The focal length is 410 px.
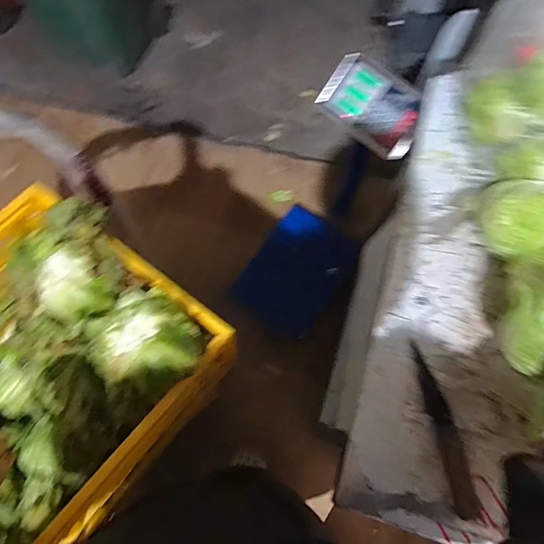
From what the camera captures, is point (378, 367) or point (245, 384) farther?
point (245, 384)

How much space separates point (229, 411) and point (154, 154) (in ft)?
3.13

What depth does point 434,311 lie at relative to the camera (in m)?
0.60

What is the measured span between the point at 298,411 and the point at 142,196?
2.914 ft

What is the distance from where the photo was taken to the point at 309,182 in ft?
4.70

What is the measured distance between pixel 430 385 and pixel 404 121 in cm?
57.5

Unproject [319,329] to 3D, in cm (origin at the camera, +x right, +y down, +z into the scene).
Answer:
(13.7, 16.9, 118.9)

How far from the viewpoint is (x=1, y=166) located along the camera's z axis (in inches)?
60.01

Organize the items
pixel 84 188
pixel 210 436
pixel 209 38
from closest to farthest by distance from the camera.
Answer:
pixel 84 188 < pixel 210 436 < pixel 209 38

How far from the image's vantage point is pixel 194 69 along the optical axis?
211.2 centimetres

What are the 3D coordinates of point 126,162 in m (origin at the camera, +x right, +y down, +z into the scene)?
(-0.531, -0.399, 1.491)

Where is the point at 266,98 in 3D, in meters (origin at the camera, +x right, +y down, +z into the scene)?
(-0.031, -0.904, 2.126)

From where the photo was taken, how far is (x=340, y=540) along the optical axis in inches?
43.02

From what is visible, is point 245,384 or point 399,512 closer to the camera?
point 399,512

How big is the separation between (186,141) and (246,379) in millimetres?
898

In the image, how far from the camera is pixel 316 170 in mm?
1458

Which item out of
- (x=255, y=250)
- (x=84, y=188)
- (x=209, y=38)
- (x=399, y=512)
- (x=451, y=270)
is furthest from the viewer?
(x=209, y=38)

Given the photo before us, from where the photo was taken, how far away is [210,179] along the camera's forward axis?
1.46 metres

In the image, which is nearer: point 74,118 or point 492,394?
point 492,394

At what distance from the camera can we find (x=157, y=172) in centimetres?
147.5

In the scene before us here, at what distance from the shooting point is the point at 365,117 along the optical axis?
0.92m

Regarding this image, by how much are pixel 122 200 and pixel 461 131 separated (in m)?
1.10

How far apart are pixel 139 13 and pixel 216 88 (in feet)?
2.04
